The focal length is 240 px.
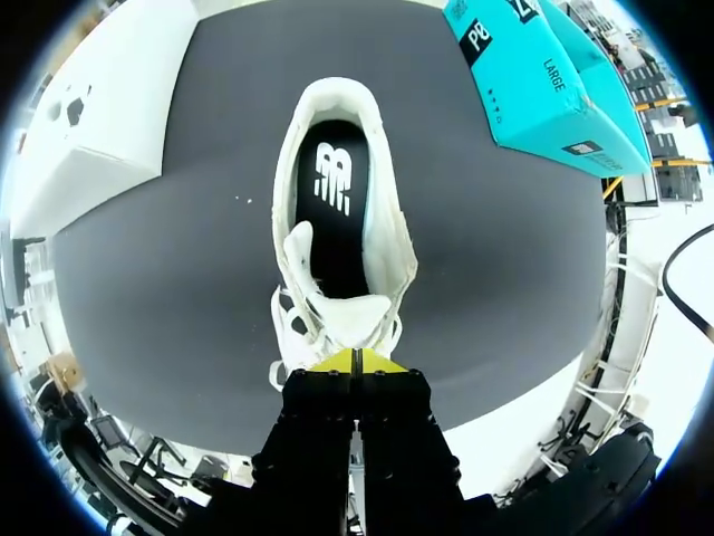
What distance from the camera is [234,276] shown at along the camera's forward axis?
0.707 feet

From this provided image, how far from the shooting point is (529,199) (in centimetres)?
25.6

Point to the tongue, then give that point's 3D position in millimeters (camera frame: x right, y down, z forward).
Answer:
[335, 315], at (-12, 27, 120)

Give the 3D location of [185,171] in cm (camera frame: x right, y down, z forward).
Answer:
(-19.1, -10.1, 19.4)

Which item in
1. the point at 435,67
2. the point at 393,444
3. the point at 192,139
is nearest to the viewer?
the point at 393,444

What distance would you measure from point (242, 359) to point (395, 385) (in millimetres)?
211

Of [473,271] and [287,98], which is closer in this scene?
[287,98]

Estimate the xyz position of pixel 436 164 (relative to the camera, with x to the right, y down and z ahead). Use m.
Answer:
(0.085, -0.108, 0.233)

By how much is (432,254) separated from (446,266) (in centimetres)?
2.3

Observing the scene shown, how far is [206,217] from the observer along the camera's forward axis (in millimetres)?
205

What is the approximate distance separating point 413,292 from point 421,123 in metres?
0.19

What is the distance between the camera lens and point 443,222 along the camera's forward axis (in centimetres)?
24.0

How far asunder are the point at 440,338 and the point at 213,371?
27.2cm

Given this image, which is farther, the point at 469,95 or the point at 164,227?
the point at 469,95

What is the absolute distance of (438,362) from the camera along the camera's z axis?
10.18 inches

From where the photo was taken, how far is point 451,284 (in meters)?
0.25

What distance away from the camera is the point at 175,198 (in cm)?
19.6

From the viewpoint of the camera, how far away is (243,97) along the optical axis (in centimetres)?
19.4
